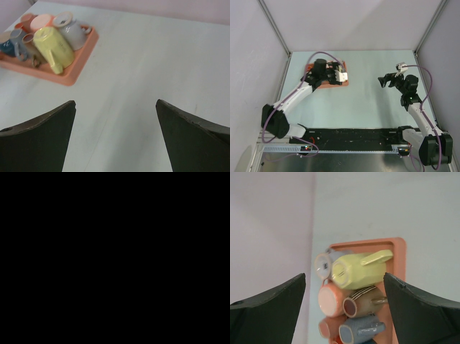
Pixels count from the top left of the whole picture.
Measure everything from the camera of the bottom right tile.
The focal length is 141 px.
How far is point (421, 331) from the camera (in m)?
0.07
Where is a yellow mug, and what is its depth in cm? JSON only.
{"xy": [357, 271], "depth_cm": 27.1}
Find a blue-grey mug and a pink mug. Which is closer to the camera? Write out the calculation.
Blue-grey mug: pixel (361, 329), depth ≈ 29.8 cm
Pink mug: pixel (330, 299), depth ≈ 33.6 cm
Comparison: 29.8 < 33.6
Closer: blue-grey mug
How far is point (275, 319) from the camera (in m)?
0.09
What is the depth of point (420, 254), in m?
0.29
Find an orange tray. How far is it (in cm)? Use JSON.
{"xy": [399, 249], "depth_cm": 29.3}
